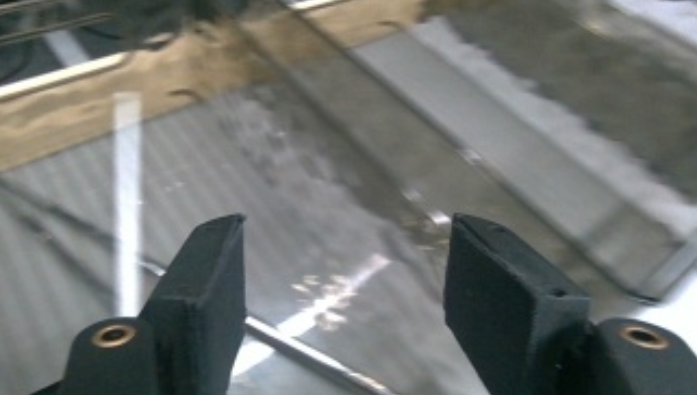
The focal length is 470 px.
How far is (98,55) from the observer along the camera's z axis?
0.784 ft

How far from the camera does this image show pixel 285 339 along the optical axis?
203mm

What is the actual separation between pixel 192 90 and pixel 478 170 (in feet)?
0.605

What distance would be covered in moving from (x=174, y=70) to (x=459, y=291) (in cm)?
23.8

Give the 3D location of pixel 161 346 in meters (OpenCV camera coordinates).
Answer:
(-0.029, 0.023, 0.069)

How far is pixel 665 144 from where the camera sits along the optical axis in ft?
1.014

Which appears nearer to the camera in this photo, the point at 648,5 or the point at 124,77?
the point at 124,77

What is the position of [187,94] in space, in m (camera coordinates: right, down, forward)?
(-0.100, -0.064, 0.286)

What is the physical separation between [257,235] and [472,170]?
108 mm

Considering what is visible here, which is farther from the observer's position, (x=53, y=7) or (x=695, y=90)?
(x=695, y=90)

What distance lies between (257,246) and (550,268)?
0.555 feet

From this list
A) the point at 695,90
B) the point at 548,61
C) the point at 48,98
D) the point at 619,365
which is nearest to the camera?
the point at 619,365

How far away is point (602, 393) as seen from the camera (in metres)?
0.066

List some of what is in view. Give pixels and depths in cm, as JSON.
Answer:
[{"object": "pale straw", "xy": [127, 192], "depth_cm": 23.5}]

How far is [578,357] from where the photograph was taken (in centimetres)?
7.3

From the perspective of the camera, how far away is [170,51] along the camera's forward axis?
26.4 centimetres

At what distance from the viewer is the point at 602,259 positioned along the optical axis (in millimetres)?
275

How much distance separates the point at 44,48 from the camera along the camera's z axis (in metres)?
0.218
